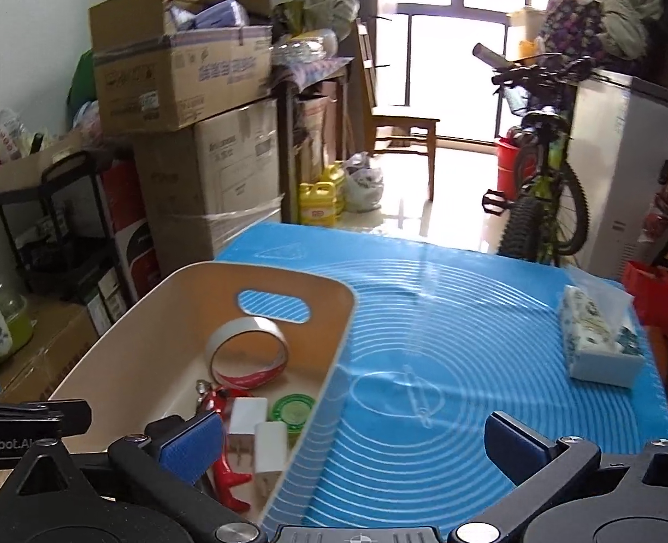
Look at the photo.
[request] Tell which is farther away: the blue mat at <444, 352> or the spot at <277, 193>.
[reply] spot at <277, 193>
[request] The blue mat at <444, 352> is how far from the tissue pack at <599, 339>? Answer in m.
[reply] 0.18
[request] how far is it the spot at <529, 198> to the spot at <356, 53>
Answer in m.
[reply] 1.34
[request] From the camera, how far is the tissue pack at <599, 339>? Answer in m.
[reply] 0.38
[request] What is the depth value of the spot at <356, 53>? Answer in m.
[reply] 1.76
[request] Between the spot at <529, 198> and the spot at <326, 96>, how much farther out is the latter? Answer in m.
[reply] 0.89
